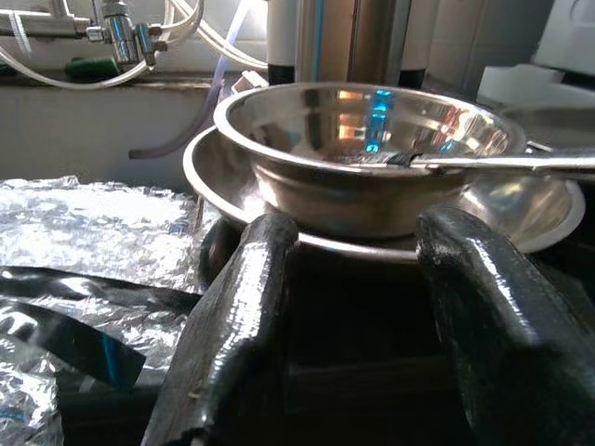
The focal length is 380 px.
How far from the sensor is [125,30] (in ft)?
1.16

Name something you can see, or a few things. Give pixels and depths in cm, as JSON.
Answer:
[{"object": "bowl", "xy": [363, 139], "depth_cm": 22.0}]

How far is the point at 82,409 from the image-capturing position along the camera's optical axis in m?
0.10

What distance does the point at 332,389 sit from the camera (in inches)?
4.66

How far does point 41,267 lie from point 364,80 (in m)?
0.32

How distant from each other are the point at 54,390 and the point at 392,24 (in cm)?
36.3

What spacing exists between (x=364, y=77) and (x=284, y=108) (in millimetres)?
175

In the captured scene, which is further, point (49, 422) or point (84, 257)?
point (84, 257)

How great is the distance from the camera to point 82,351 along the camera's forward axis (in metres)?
0.10

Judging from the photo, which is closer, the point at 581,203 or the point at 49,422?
the point at 49,422

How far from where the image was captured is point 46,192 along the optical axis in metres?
0.15

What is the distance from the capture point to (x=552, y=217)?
14.9 centimetres

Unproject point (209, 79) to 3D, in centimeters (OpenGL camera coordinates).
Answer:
(-12.8, 19.6, -53.6)

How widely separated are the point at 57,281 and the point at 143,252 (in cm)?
2.9

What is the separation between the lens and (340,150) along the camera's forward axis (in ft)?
0.72

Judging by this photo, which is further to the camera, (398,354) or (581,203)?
(581,203)

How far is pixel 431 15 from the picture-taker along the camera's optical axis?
0.44m

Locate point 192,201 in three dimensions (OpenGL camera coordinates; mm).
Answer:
(-47, 6, -166)
